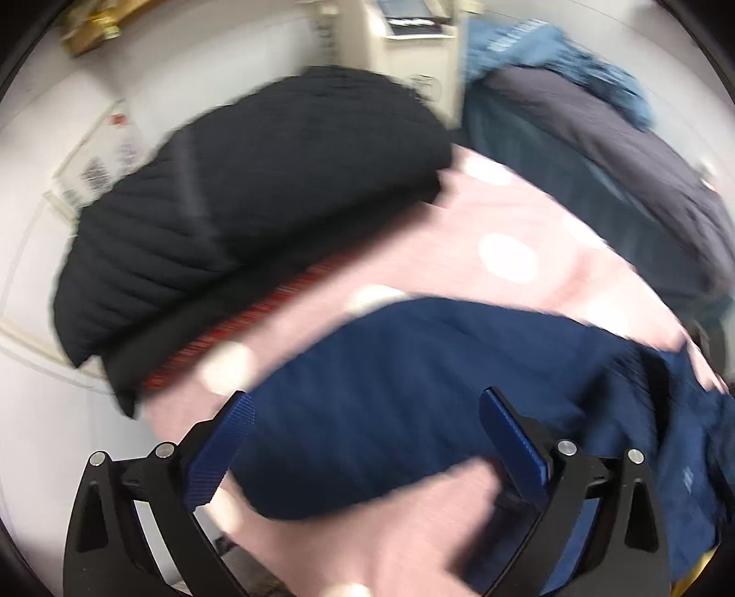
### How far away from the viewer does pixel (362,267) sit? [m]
0.348 m or so.

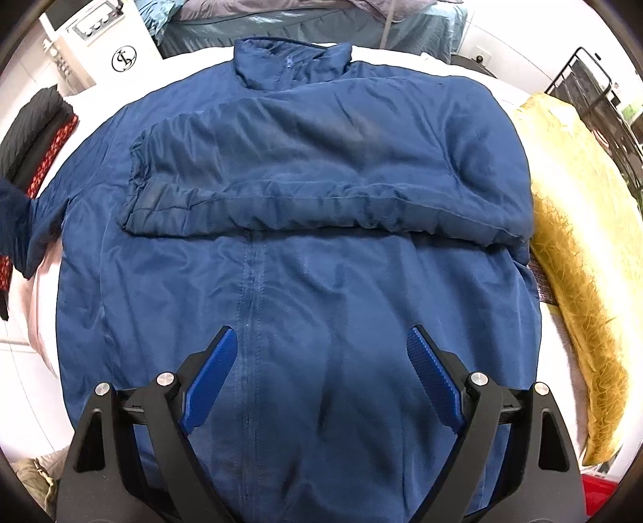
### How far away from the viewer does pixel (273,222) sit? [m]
0.204 m or so.

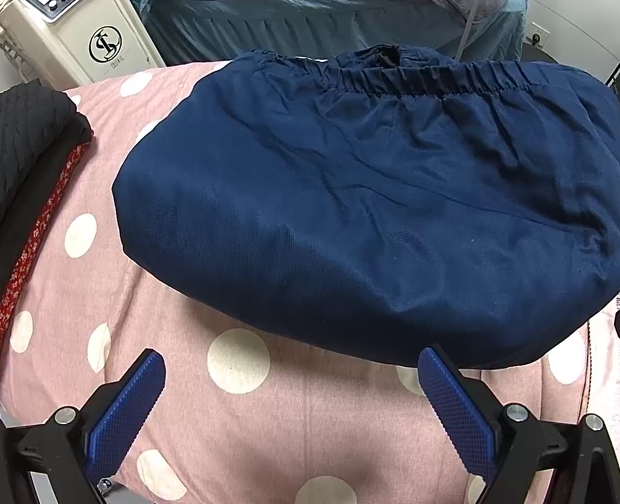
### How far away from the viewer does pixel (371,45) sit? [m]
0.773 m or so.

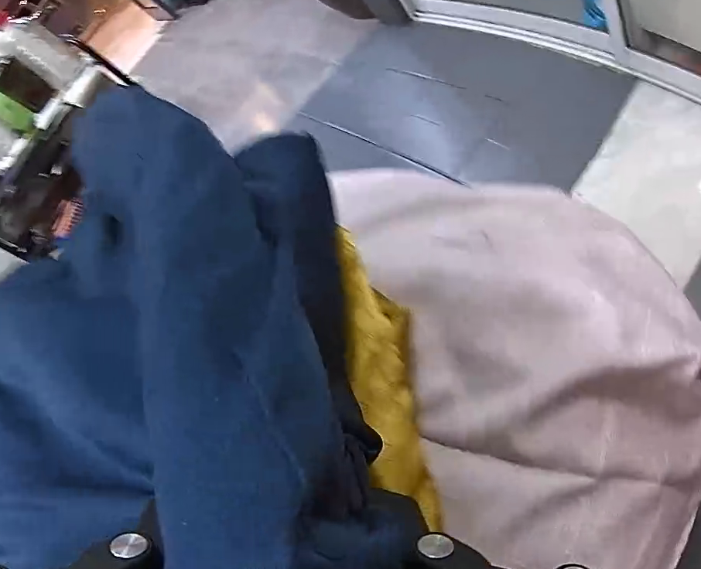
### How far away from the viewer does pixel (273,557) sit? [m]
0.065 m or so.

